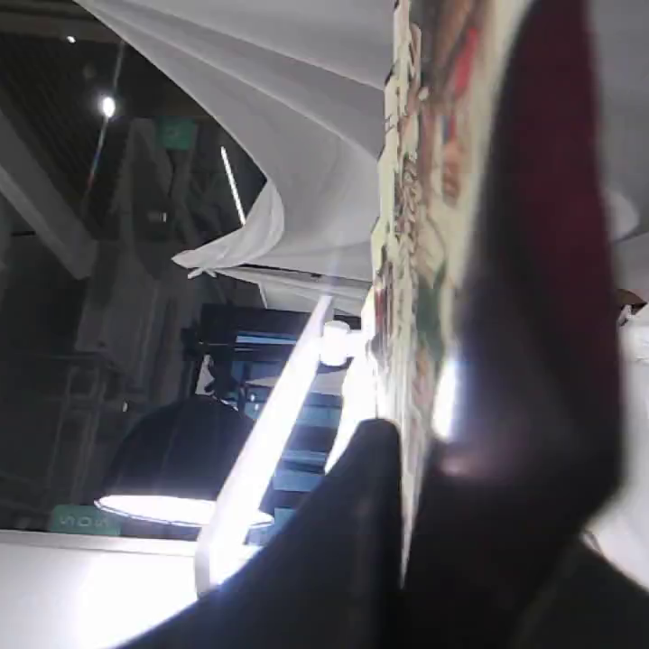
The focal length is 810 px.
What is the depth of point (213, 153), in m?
5.52
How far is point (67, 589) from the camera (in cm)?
358.8
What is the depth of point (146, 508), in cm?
364.4
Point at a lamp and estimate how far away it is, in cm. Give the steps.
Pixel: (177, 454)
Endpoints: (147, 520), (204, 396)
Apparent span = √((204 - 147)² + (520 - 396)²) = 136 px
True span ≈ 59.9 cm
Depth = focal length · true span / apparent span = 810 · 59.9 / 136 = 356.8 cm
